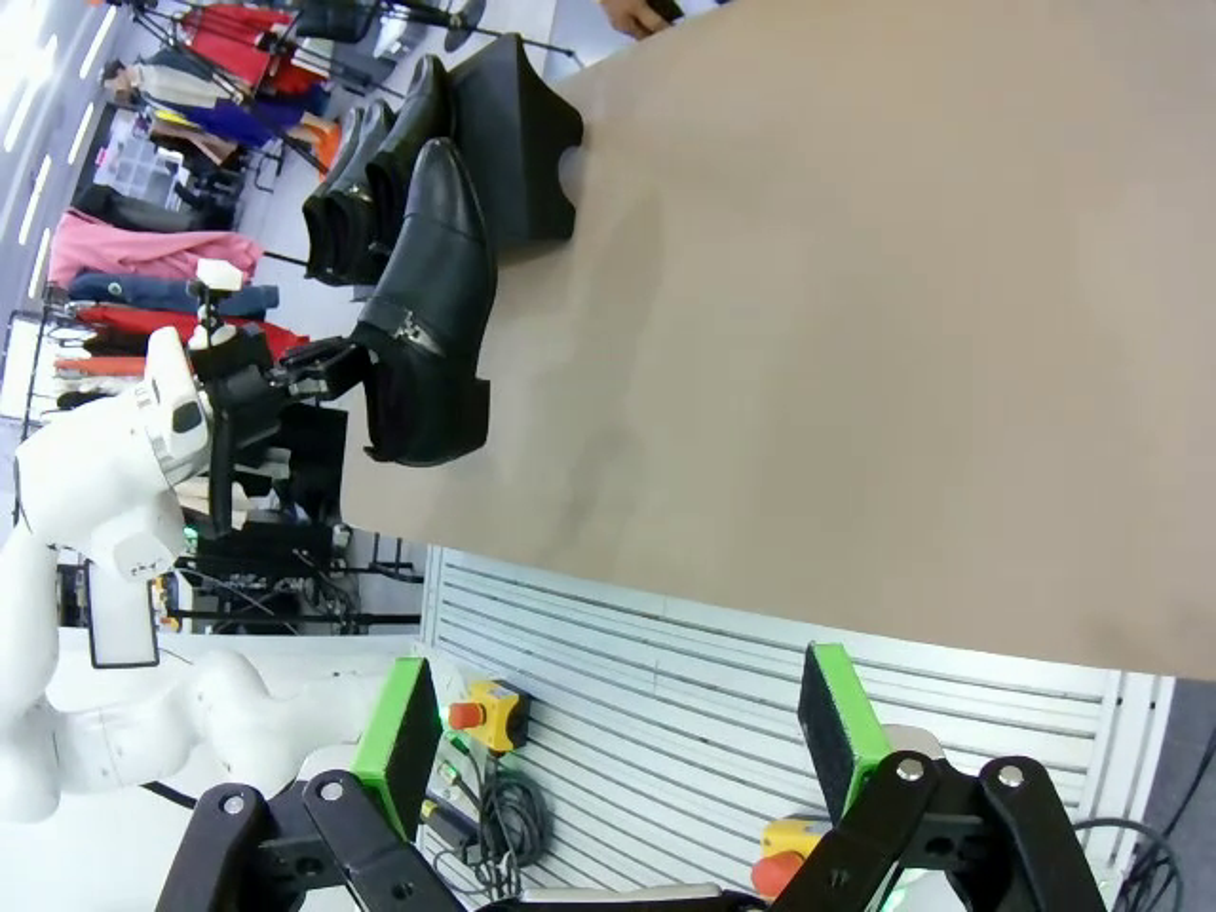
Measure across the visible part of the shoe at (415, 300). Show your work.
Real size ≈ 10.1 cm
Endpoints: (369, 298), (491, 305)
Apparent size = √((491 − 369)² + (305 − 298)²) = 122 px
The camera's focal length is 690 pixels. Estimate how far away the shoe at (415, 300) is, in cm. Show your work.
Depth = focal length × real size ÷ apparent size = 690 × 10.1 ÷ 122 = 57.1 cm
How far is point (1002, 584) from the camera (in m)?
0.393
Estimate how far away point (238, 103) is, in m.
3.284
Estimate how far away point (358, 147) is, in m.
0.841
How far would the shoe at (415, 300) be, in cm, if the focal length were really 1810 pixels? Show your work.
Depth = focal length × real size ÷ apparent size = 1810 × 10.1 ÷ 122 = 149.8 cm
